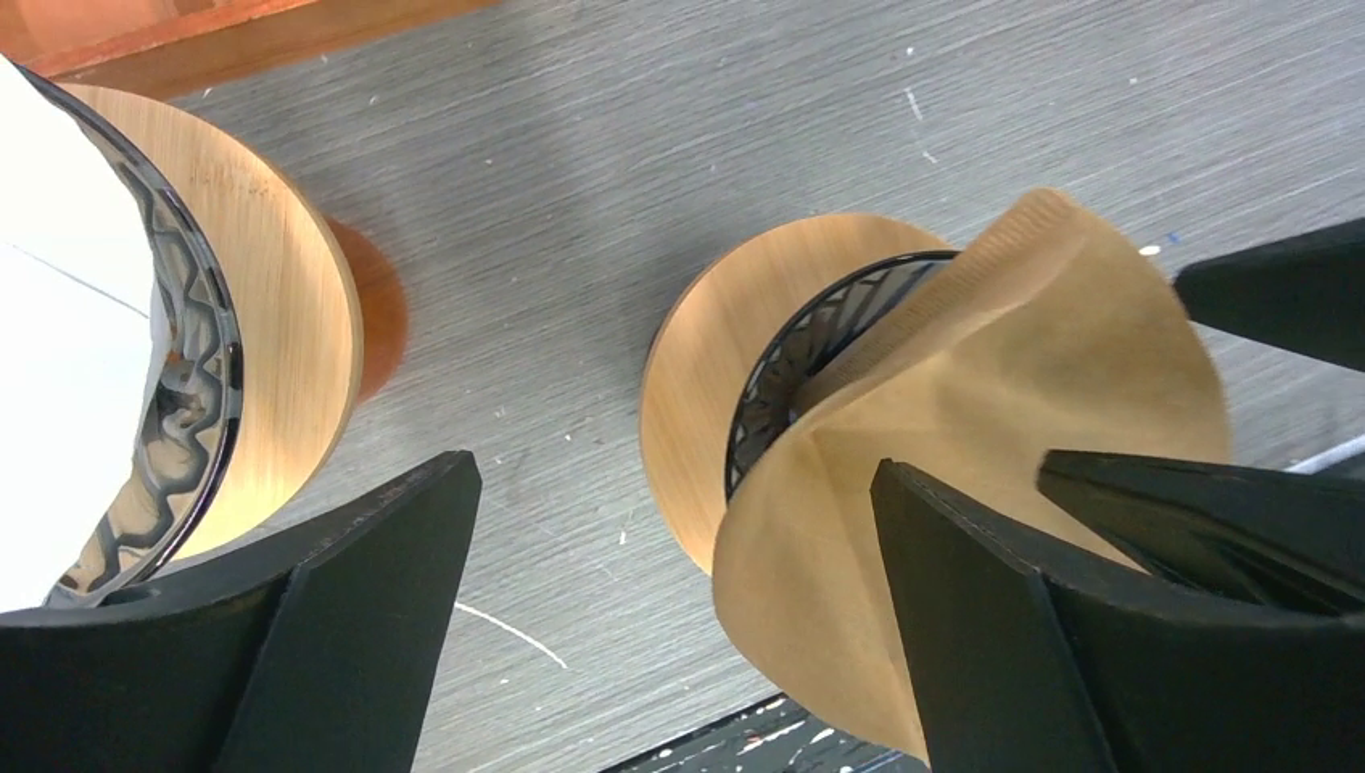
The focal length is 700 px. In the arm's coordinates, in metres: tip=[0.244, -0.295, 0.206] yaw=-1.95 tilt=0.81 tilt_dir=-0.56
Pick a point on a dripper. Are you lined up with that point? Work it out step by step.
Dripper: pixel (692, 371)
Going straight down, the gripper lands at: (641, 440)
Offset right in the image ≈ 0.015 m
Offset up in the image ≈ 0.020 m
Image right, in the arm's axes = (cos(yaw), sin(yaw)) = (cos(-1.95), sin(-1.95)) = (-0.370, -0.929)
Image up, in the arm's axes = (-sin(yaw), cos(yaw)) = (0.929, -0.370)
Move = offset right × image right + offset up × image up = 0.015 × (-0.370, -0.929) + 0.020 × (0.929, -0.370) = (0.013, -0.021) m
Goal = tip + move = (0.244, -0.295) + (0.013, -0.021) = (0.257, -0.316) m
Distance to move = √(0.013² + (-0.021)²) = 0.025 m
Lined up (within 0.02 m)? 0.025 ≥ 0.02, so no
